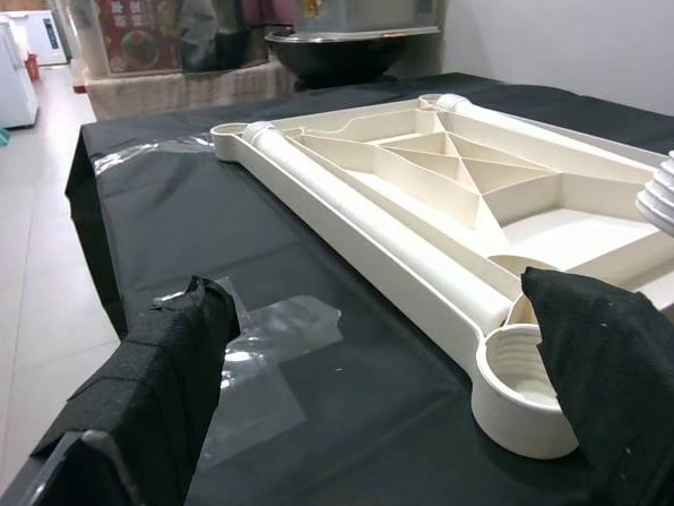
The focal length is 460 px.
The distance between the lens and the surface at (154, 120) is 784 mm.
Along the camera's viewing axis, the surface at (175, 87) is 1241 mm out.
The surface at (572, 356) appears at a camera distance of 84 mm.
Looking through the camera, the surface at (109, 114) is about 1199 mm away.
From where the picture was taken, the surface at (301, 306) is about 332 mm away.
